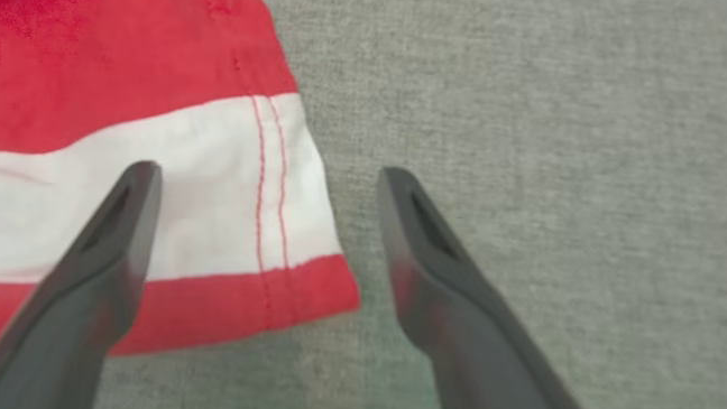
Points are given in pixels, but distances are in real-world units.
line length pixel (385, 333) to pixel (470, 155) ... 0.044 metres.
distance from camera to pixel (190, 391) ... 0.111 metres.
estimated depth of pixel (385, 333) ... 0.118 metres.
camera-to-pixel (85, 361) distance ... 0.070 metres.
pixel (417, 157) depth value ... 0.129 metres.
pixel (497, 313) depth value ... 0.078 metres.
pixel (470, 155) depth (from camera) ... 0.130 metres.
